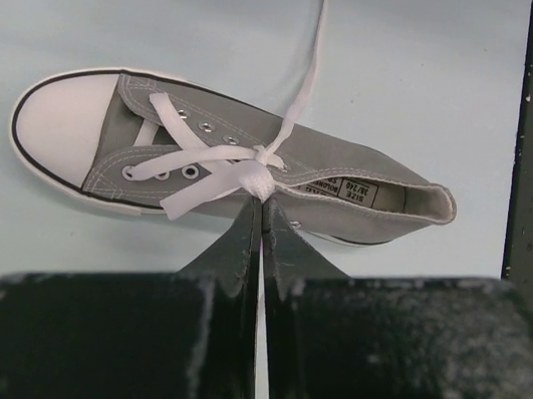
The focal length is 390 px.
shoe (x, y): x=343, y=159
